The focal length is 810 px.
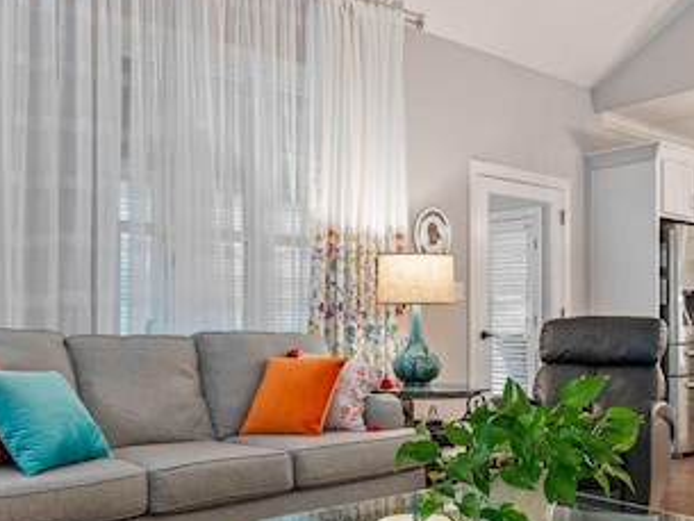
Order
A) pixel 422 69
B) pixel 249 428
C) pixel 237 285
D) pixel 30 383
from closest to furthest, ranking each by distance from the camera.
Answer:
pixel 30 383 → pixel 249 428 → pixel 237 285 → pixel 422 69

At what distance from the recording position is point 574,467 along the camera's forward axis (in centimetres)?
165

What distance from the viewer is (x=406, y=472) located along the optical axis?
11.9 ft

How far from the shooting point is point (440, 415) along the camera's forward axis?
5.20 meters

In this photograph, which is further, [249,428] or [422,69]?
[422,69]

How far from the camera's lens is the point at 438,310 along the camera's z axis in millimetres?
5218

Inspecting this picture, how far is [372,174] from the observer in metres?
4.85

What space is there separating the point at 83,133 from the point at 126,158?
224mm

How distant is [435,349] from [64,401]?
2694 millimetres

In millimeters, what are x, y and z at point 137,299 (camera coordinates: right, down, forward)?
(-971, 196, 4015)

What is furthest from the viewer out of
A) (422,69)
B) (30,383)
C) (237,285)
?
(422,69)

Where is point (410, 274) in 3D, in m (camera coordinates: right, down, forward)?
(0.35, 0.08, 4.30)

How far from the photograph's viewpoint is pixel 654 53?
5.88 meters

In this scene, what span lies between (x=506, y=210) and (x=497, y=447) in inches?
182

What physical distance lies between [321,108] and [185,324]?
4.75 ft

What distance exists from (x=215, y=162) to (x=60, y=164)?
2.39ft

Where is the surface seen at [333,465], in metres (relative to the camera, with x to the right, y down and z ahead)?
(-0.05, 0.84, 3.27)

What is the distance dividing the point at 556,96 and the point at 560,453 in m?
4.84

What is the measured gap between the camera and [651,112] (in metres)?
6.31

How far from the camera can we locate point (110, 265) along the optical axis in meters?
3.93

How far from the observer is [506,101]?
575cm

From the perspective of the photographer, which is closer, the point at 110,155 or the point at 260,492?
the point at 260,492
